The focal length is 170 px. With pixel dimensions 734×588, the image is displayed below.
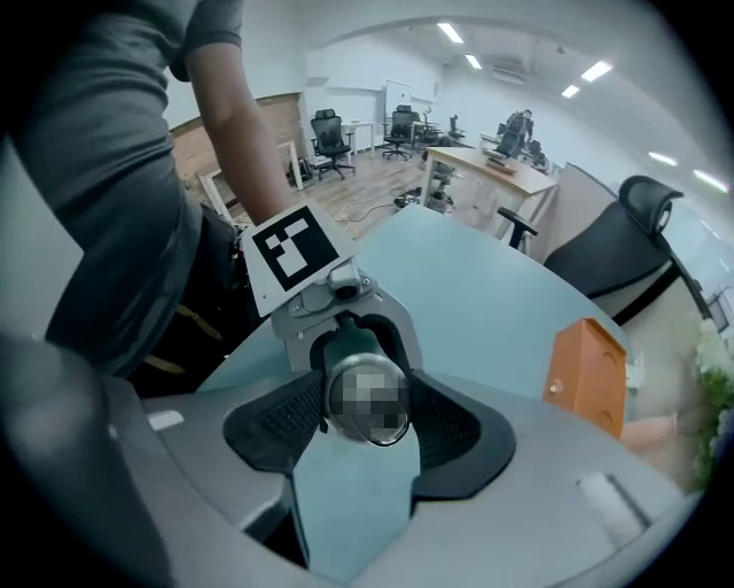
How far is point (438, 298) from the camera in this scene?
283mm

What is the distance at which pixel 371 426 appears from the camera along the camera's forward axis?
3.13 inches

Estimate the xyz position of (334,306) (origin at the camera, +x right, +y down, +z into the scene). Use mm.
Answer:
(-30, 17, 147)

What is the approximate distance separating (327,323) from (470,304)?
248 mm

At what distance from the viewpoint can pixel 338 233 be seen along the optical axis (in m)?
0.129

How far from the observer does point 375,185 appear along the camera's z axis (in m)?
2.380

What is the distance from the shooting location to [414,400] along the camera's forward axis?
0.102 m

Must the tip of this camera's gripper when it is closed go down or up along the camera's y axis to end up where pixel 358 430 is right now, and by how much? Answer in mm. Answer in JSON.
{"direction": "down", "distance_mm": 26}

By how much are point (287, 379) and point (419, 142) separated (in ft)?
17.134

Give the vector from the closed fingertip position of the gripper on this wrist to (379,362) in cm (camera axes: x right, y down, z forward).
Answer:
(1.3, -0.9, -1.0)

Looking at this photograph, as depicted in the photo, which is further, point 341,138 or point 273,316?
point 341,138

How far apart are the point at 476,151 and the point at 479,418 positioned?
6.504 ft

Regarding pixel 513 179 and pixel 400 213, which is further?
pixel 513 179

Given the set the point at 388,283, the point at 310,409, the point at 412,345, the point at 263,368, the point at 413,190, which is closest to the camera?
the point at 310,409

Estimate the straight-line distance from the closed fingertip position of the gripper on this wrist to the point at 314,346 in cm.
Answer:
6.0

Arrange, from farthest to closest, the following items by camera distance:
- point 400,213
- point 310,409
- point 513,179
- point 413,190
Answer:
1. point 413,190
2. point 513,179
3. point 400,213
4. point 310,409

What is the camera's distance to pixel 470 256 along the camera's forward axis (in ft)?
1.121

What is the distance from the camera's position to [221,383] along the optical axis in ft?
0.626

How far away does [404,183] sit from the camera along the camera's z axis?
2.450 m

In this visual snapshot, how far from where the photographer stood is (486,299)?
27.9 cm

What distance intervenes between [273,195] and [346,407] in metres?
0.230

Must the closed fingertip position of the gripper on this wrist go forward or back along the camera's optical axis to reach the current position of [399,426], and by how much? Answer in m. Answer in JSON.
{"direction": "back", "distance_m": 0.025}

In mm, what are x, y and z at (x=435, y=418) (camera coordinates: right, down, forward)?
(30, 59, 63)

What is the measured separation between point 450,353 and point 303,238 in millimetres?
239

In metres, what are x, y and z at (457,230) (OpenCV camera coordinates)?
(0.222, -0.142, 0.394)

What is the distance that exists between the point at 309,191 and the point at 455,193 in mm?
2248
